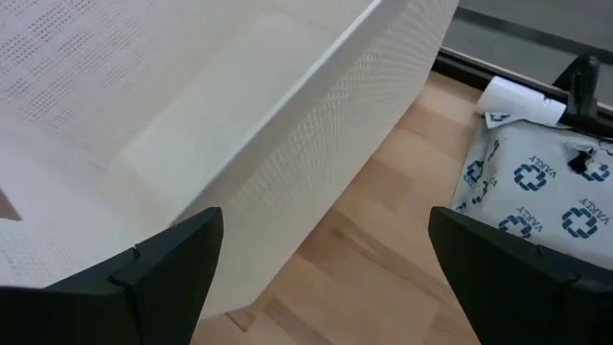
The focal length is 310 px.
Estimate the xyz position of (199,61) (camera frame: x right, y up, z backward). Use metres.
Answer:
(-0.141, 0.148, -0.411)

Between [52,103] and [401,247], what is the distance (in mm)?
376

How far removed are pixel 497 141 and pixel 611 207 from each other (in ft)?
0.32

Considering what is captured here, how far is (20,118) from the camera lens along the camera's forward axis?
29.5 centimetres

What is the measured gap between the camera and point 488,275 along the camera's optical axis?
0.08 metres

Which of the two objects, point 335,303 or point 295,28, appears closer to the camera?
point 335,303

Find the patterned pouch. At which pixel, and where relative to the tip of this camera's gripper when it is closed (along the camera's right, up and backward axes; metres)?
(536, 182), offset (0.189, 0.011, -0.156)

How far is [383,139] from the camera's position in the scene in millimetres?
340

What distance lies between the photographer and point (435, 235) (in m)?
0.10

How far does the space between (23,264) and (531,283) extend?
21.1 cm

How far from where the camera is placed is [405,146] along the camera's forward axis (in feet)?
1.14

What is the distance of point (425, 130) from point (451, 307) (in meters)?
0.18

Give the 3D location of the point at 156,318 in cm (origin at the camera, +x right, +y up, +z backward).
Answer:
(-3.2, -3.1, -6.6)

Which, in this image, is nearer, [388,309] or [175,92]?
[388,309]

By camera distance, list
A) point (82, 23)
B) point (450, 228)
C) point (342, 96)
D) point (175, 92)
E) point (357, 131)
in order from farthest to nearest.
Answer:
point (175, 92) > point (82, 23) > point (357, 131) > point (342, 96) > point (450, 228)

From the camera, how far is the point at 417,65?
276mm

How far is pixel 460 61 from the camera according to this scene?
0.36 meters

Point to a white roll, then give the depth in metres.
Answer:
(523, 101), 0.302 metres

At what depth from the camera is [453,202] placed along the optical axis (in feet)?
1.02
